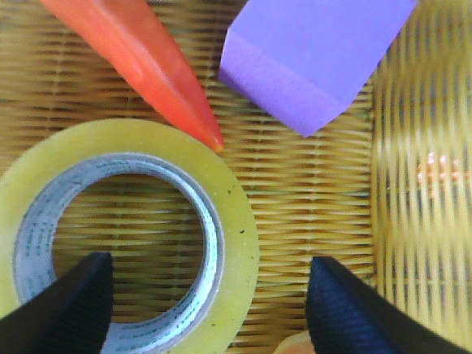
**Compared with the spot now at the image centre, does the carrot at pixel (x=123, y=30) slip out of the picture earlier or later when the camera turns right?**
Earlier

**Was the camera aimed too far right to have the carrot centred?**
Yes

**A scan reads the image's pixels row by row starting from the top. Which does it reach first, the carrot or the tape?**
The carrot

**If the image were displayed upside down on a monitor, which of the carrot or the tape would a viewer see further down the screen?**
The carrot

